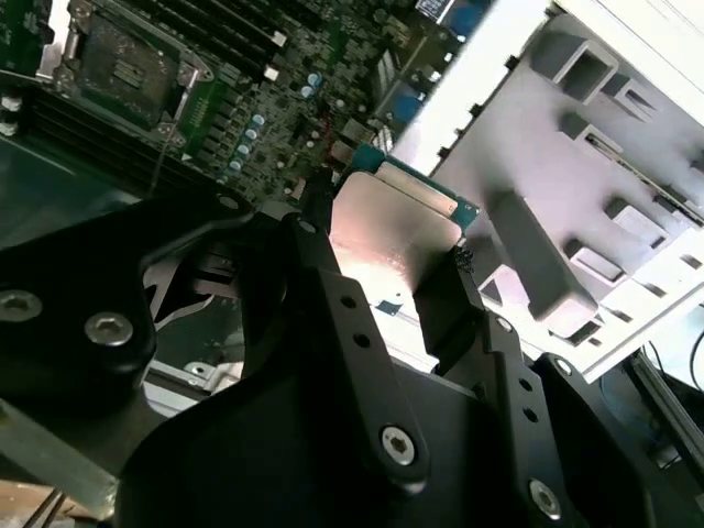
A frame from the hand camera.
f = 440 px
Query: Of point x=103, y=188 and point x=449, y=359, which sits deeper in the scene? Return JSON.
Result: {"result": "point x=103, y=188"}
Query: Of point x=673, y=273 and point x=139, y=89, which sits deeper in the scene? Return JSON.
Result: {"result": "point x=673, y=273"}
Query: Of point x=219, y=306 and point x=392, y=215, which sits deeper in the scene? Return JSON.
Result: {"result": "point x=219, y=306"}
